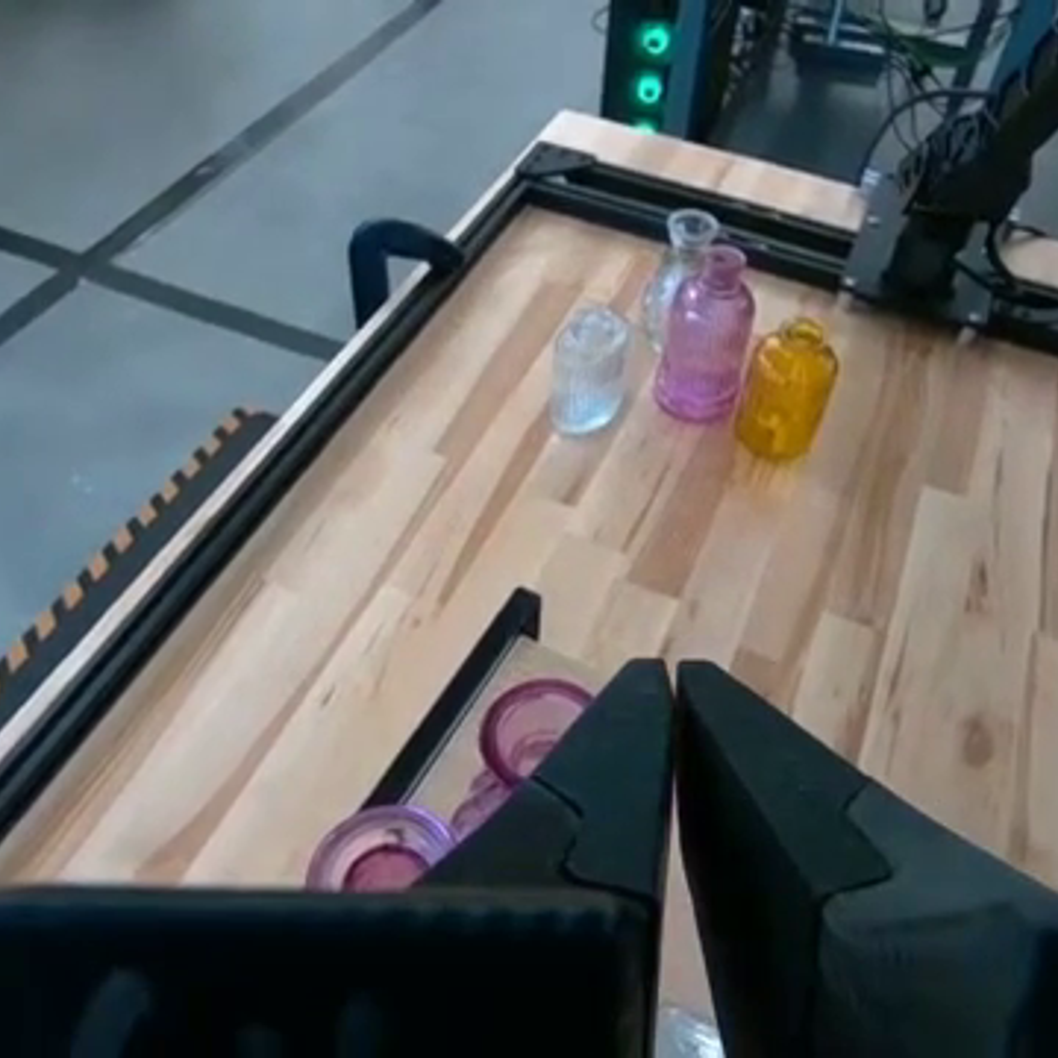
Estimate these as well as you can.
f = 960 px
- required jaw opening for the pink vase seen at <715, 310>: 5.7 cm.
- width (the yellow vase seen at <794, 368>): 5.8 cm.
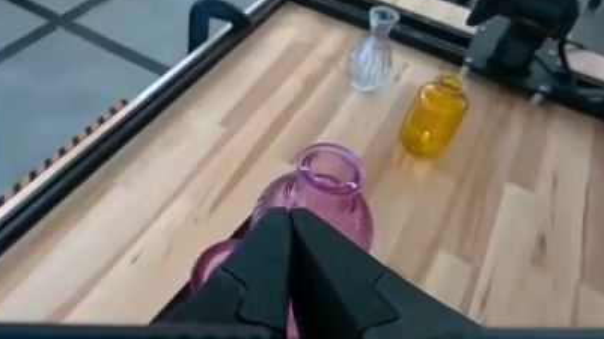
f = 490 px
- required jaw opening for the ribbed yellow bottle seen at <437, 112>: 6.1 cm.
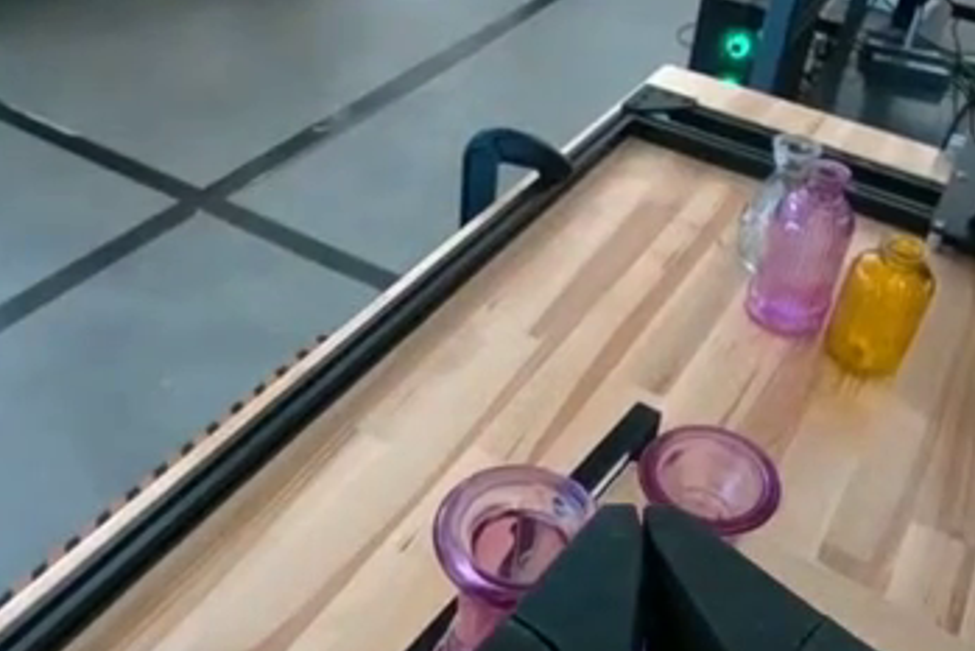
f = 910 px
- required jaw opening for the yellow bottle seen at <886, 291>: 5.9 cm.
